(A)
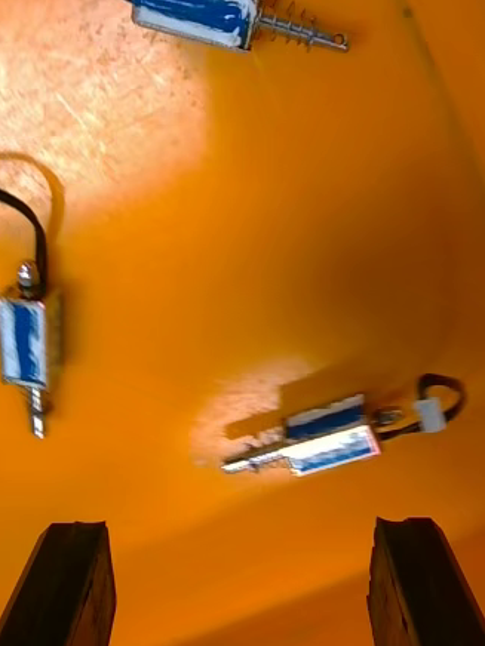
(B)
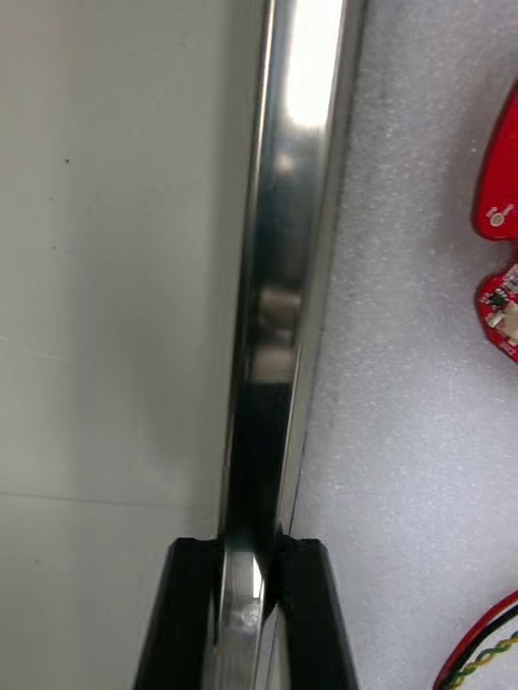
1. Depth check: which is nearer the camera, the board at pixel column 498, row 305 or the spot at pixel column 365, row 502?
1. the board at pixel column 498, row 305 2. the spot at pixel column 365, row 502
1. the board at pixel column 498, row 305
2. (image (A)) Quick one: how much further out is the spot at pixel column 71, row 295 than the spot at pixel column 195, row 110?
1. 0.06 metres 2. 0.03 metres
2. 0.03 metres
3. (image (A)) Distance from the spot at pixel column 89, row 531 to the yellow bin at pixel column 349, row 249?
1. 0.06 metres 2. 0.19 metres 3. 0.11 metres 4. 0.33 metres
3. 0.11 metres
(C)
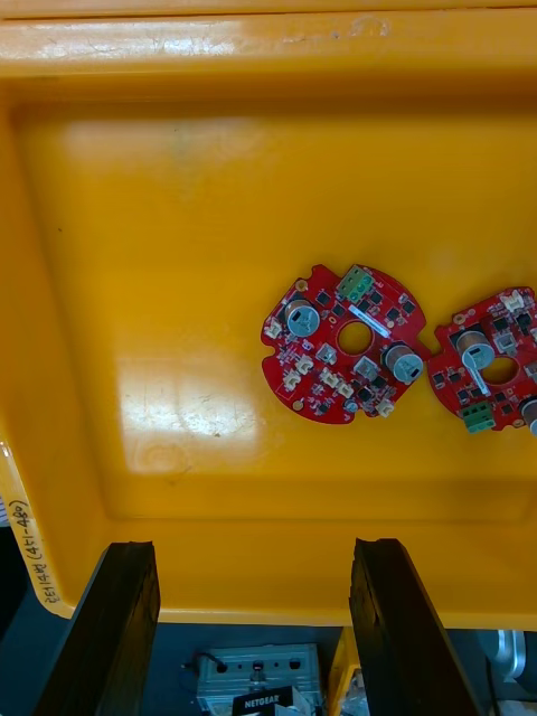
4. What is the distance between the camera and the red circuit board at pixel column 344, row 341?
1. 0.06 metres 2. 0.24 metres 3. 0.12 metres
2. 0.24 metres
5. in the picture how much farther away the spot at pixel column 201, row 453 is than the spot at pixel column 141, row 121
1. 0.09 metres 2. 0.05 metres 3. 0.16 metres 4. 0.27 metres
1. 0.09 metres
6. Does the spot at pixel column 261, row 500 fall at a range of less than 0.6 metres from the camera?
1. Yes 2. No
1. Yes
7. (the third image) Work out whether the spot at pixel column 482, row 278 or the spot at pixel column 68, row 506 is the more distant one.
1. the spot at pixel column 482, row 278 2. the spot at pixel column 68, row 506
2. the spot at pixel column 68, row 506
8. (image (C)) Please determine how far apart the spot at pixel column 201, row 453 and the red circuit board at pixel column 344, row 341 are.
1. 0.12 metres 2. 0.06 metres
1. 0.12 metres
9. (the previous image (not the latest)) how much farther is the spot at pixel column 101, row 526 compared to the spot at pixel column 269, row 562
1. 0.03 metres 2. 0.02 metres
1. 0.03 metres
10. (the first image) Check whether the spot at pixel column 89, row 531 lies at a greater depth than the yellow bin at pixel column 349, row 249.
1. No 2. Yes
1. No
